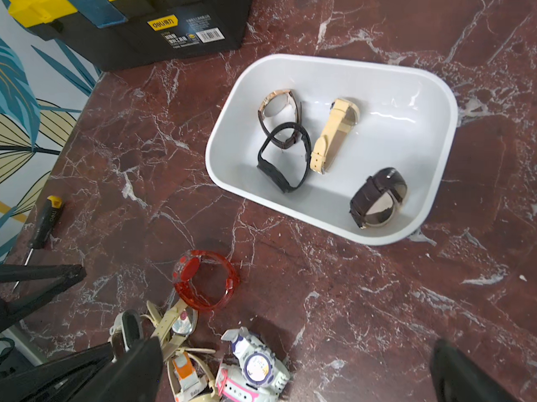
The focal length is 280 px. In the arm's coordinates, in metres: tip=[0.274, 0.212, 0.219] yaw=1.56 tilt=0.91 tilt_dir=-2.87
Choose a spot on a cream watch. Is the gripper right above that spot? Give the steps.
Cream watch: at (335, 136)
Where the gripper would land: (362, 330)
Error right in the picture ≈ -0.011 m
Error up in the picture ≈ 0.195 m
Picture right, in the arm's axes = (cos(yaw), sin(yaw)) = (cos(1.56), sin(1.56)) = (0.011, 1.000)
Picture up, in the arm's axes = (-sin(yaw), cos(yaw)) = (-1.000, 0.011)
Move = error right × picture right + error up × picture up = -0.011 × (0.011, 1.000) + 0.195 × (-1.000, 0.011) = (-0.195, -0.009) m
Target = tip + move = (0.274, 0.212) + (-0.195, -0.009) = (0.079, 0.203) m
Length of the move = √((-0.195)² + (-0.009)²) = 0.195 m
Lined up (within 0.02 m)? 0.195 ≥ 0.02, so no
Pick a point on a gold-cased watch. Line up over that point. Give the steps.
Gold-cased watch: at (278, 104)
Where the gripper would land: (362, 330)
Error right in the picture ≈ -0.082 m
Error up in the picture ≈ 0.252 m
Picture right, in the arm's axes = (cos(yaw), sin(yaw)) = (cos(1.56), sin(1.56)) = (0.011, 1.000)
Picture up, in the arm's axes = (-sin(yaw), cos(yaw)) = (-1.000, 0.011)
Move = error right × picture right + error up × picture up = -0.082 × (0.011, 1.000) + 0.252 × (-1.000, 0.011) = (-0.253, -0.079) m
Target = tip + move = (0.274, 0.212) + (-0.253, -0.079) = (0.021, 0.133) m
Length of the move = √((-0.253)² + (-0.079)²) = 0.265 m
Lined up before the move (within 0.02 m)? 0.265 ≥ 0.02, so no
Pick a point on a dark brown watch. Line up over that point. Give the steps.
Dark brown watch: at (378, 197)
Where the gripper would land: (362, 330)
Error right in the picture ≈ 0.030 m
Error up in the picture ≈ 0.105 m
Picture right, in the arm's axes = (cos(yaw), sin(yaw)) = (cos(1.56), sin(1.56)) = (0.011, 1.000)
Picture up, in the arm's axes = (-sin(yaw), cos(yaw)) = (-1.000, 0.011)
Move = error right × picture right + error up × picture up = 0.030 × (0.011, 1.000) + 0.105 × (-1.000, 0.011) = (-0.105, 0.031) m
Target = tip + move = (0.274, 0.212) + (-0.105, 0.031) = (0.169, 0.243) m
Length of the move = √((-0.105)² + 0.031²) = 0.109 m
Lined up before the move (within 0.02 m)? 0.109 ≥ 0.02, so no
